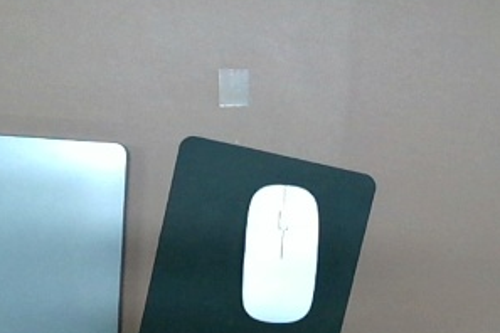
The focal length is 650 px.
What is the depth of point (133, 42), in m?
0.521
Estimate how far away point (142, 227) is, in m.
0.533
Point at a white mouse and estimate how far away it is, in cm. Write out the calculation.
Location: (283, 212)
Edges: (275, 321), (286, 186)
Apparent size = √((286 - 275)² + (321 - 186)²) = 135 px
True size ≈ 11.1 cm
Depth = focal length · true size / apparent size = 650 · 11.1 / 135 = 53.4 cm
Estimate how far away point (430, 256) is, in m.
0.539
